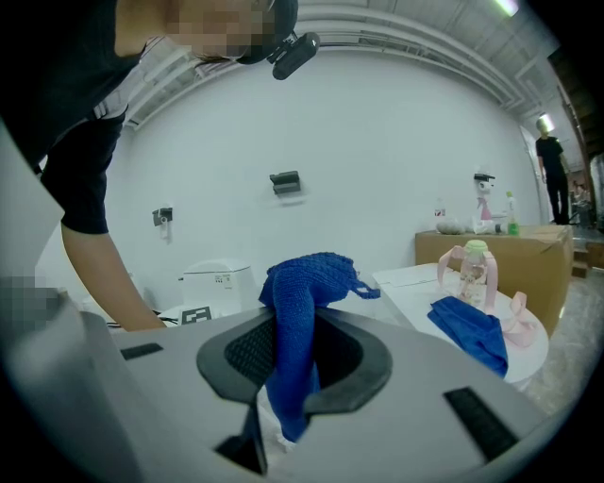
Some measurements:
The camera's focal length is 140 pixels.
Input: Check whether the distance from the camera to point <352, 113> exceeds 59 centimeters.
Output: yes
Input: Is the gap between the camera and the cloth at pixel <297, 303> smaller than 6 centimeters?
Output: no
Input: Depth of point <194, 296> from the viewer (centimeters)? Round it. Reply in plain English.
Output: 66 centimeters from the camera.
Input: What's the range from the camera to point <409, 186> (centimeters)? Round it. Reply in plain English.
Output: It's about 82 centimeters away.
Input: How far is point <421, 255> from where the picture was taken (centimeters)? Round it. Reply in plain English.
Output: I'd estimate 75 centimeters.
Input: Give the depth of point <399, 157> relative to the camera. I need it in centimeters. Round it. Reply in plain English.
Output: It's roughly 82 centimeters from the lens.
